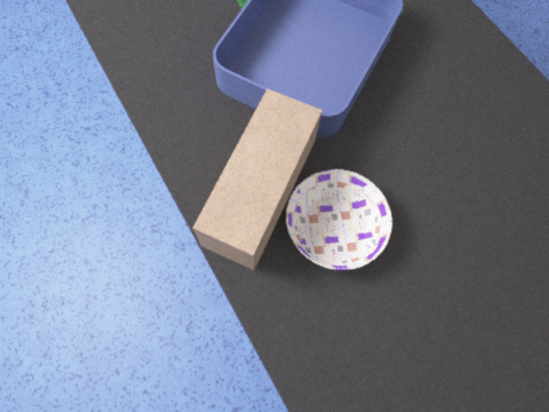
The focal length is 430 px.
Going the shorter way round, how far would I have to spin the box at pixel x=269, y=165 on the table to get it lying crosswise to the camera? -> 66°
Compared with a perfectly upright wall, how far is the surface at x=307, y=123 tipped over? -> 89°
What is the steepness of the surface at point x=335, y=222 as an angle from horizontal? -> 0°
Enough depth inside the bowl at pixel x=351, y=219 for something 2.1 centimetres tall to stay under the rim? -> Yes
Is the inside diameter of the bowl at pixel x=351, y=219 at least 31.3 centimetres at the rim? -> No
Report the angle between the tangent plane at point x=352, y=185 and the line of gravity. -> 40°
